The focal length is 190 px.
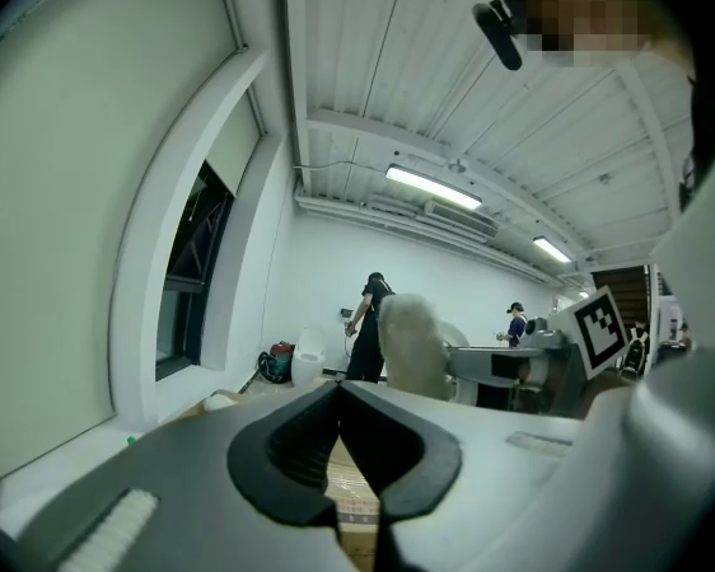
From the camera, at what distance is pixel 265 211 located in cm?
161.3

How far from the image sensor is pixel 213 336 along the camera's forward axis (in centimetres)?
125.9

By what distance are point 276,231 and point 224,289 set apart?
41.80 inches

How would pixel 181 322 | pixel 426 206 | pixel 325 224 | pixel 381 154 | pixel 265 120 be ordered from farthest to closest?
pixel 325 224, pixel 426 206, pixel 381 154, pixel 265 120, pixel 181 322

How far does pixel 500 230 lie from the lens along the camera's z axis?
9.891 ft

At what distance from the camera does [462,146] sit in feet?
4.792

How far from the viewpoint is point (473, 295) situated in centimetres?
358.0

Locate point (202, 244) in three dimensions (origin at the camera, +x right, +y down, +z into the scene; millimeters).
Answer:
(-1236, -344, 1253)

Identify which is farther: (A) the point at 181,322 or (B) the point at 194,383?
(A) the point at 181,322

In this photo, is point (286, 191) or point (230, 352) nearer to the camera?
point (230, 352)

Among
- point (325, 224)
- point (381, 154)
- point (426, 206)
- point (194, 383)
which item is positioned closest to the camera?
point (194, 383)

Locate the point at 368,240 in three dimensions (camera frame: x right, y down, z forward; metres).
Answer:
(0.187, -0.767, 3.207)

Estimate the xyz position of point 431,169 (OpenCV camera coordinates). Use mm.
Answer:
(945, -1452, 2135)

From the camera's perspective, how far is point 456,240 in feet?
10.124

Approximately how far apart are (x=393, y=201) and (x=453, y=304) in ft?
7.111

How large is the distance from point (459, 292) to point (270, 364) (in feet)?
11.549

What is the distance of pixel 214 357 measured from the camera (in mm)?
1247

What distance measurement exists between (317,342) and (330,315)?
0.516 m

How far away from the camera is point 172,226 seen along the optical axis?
56.6cm

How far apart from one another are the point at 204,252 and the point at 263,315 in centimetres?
114.9

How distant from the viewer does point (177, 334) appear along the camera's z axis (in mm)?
1159

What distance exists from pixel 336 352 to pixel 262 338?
118.2cm

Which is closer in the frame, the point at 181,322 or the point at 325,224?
the point at 181,322
